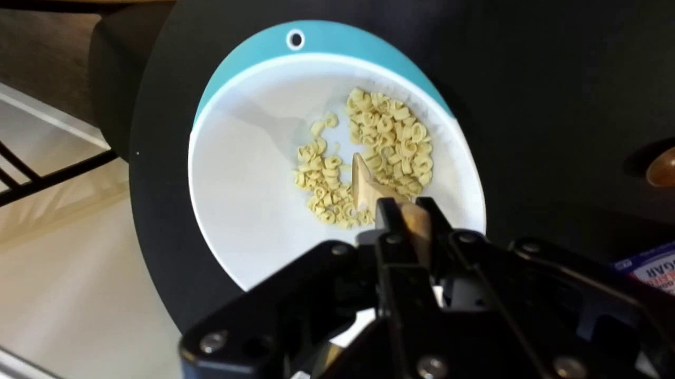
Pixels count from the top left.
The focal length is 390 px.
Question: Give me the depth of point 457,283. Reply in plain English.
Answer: Maybe 119 millimetres.

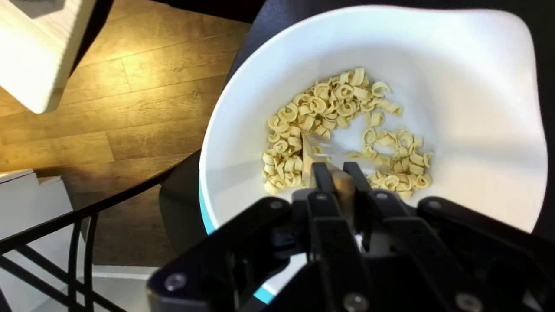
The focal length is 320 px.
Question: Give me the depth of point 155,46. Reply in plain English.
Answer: Maybe 1385 millimetres.

